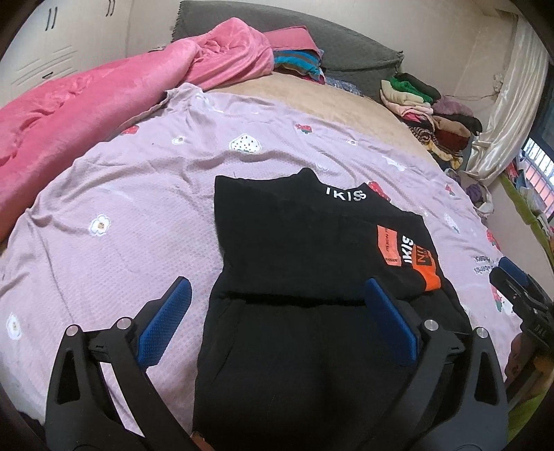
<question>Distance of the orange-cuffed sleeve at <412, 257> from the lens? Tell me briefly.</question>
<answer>Maybe 29.3 cm.</answer>
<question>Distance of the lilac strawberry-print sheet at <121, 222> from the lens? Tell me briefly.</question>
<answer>Maybe 22.4 cm.</answer>
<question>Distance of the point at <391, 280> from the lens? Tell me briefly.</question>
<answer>Maybe 25.0 cm.</answer>
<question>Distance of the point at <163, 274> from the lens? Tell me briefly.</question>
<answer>Maybe 20.0 cm.</answer>
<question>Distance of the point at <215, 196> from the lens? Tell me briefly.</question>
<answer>Maybe 26.8 cm.</answer>
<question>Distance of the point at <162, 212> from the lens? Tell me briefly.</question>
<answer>Maybe 25.0 cm.</answer>
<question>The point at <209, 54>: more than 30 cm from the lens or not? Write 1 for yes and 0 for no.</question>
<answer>1</answer>
